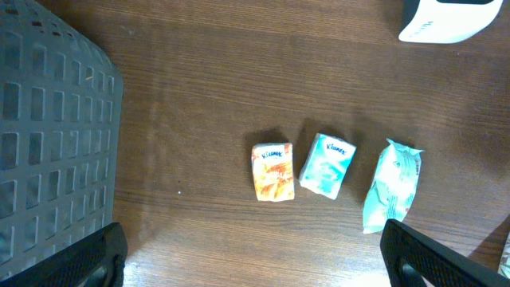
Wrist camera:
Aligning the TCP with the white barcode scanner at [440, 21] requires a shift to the right.
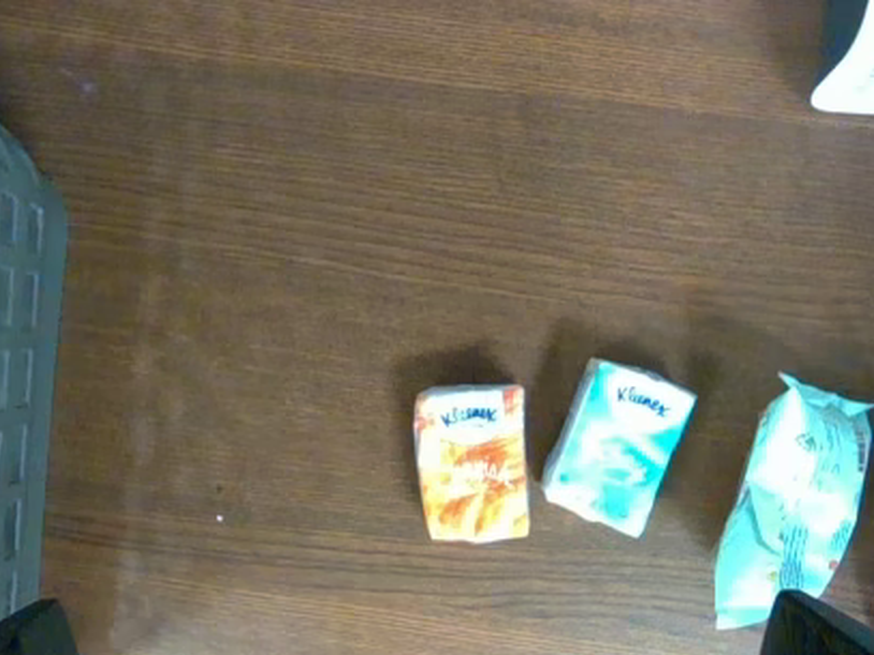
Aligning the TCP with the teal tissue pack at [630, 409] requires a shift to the right.
